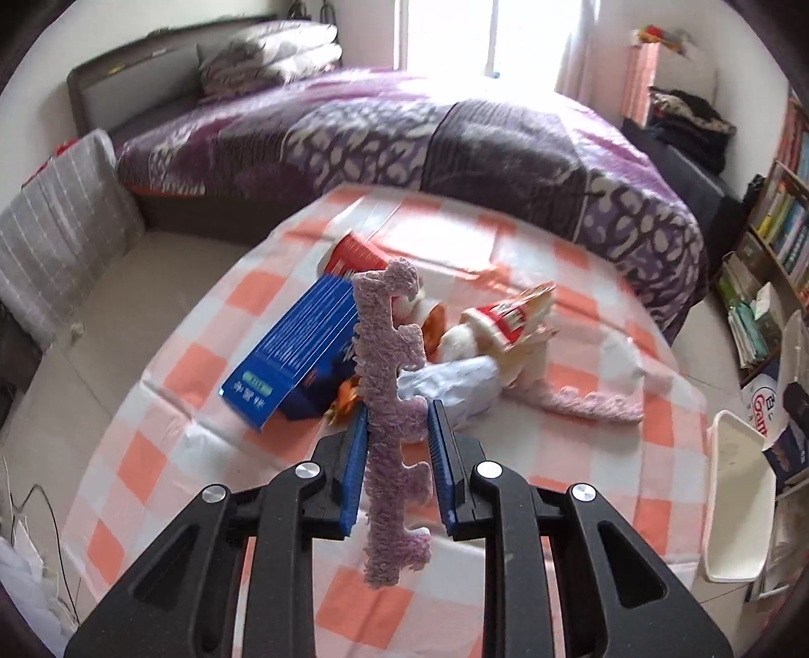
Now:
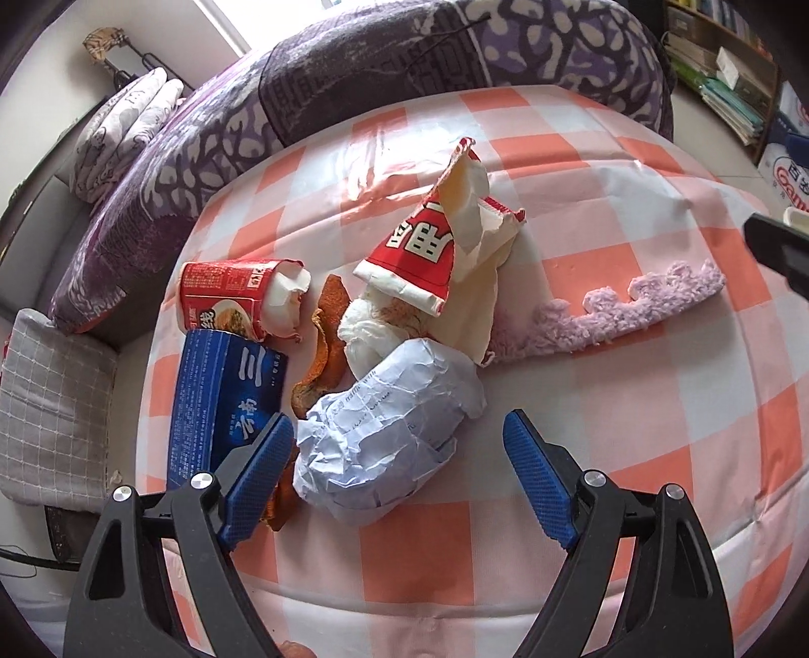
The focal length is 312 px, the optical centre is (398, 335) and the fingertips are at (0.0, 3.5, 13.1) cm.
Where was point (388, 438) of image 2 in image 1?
[464, 391]
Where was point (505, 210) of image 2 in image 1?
[546, 326]
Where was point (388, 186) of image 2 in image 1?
[491, 275]
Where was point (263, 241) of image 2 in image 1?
[396, 251]
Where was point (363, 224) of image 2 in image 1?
[466, 287]
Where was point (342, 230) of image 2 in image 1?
[453, 282]
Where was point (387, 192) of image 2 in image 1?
[489, 278]
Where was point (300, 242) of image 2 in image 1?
[424, 271]
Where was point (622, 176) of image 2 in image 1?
[615, 341]
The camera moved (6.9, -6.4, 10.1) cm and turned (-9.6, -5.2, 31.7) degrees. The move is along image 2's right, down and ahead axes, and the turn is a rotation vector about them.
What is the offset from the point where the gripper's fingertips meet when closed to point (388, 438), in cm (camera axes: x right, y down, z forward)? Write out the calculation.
In image 1: (464, 391)
Lens distortion: small
Corrected for the turn = (464, 391) rotated by (9.6, 5.2, -31.7) degrees = (498, 290)
Shift in y = 290 - 438 = -148 px
Pixels from centre = 290 - 335 = -45 px
Depth = (focal length * move down - pixels from centre * move ahead) / shift = (312 * (-6.4) - (-45) * 10.1) / (-148) = (-1996.8 - (-454.5)) / (-148) = -1542.3 / (-148) = 10.4 cm
Right of the camera = (x - centre x) * depth / focal length = (388 - 398) * 10.4 / 312 = -0.3 cm
Down from the camera = (y - centre y) * depth / focal length = (438 - 335) * 10.4 / 312 = 3.4 cm
From the fingertips = (right, down, depth) - fingertips = (-0.3, 3.4, 10.4) - (0.0, 3.5, 13.1) = (-0.3, -0.1, -2.7) cm
Is that point where the fingertips would close? yes
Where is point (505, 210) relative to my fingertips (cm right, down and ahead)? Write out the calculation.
In image 1: (546, 326)
Lens distortion: too large to triangulate
Depth by eye: about 15.6 cm
Right of the camera: about 6.0 cm
Down from the camera: about -6.9 cm
From the fingertips = (right, down, depth) - fingertips = (6.0, -6.9, 15.6) - (0.0, 3.5, 13.1) = (6.0, -10.4, 2.5) cm
Is that point where the fingertips would close? no
